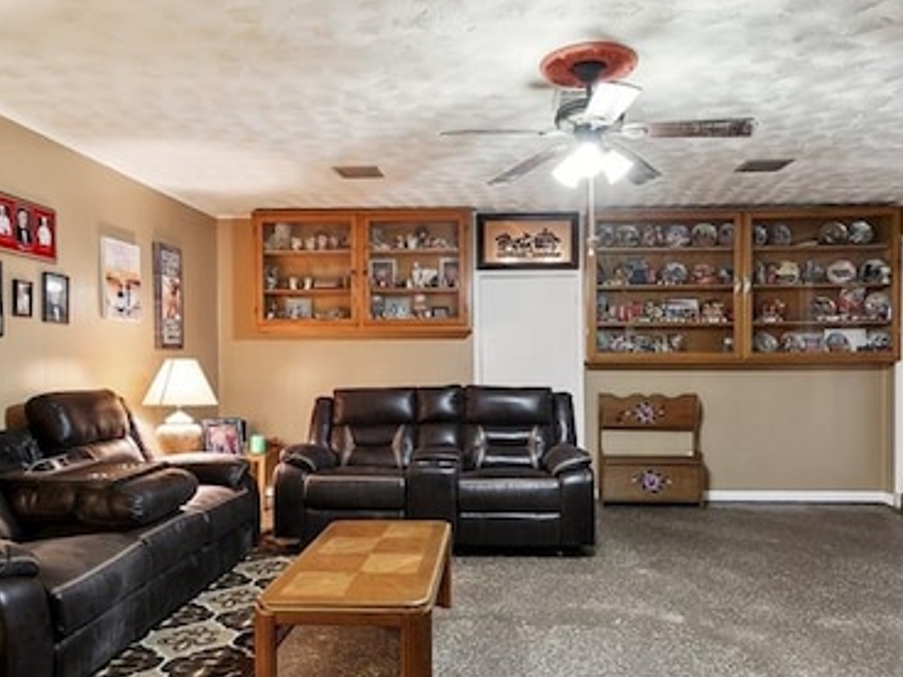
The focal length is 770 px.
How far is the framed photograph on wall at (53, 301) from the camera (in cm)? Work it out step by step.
Opposite edges: (55, 272), (55, 323)
Real size ≈ 28.4 cm
Apparent size = 323 − 272 = 51 px
Depth = focal length × real size ÷ apparent size = 770 × 28.4 ÷ 51 = 428.8 cm
